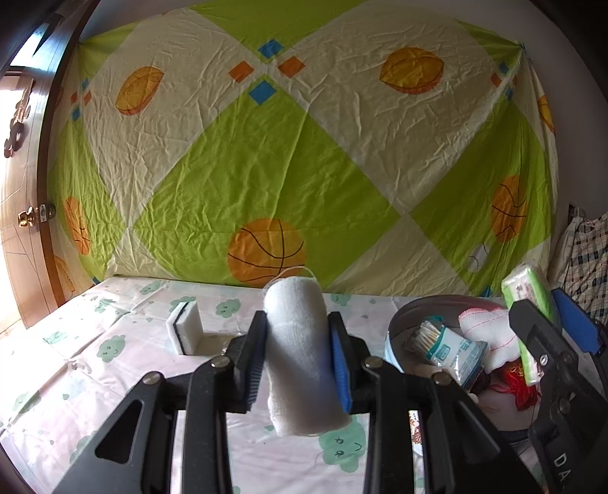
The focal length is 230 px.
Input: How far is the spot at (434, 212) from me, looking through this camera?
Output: Roughly 38.7 centimeters
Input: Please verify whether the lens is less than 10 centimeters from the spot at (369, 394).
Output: Yes
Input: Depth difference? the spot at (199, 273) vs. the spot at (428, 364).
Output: Roughly 22.9 centimeters
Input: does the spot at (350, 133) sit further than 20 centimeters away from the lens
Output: Yes
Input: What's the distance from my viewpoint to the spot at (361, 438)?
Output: Roughly 16.5 centimeters
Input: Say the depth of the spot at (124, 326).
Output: Roughly 30.1 centimeters
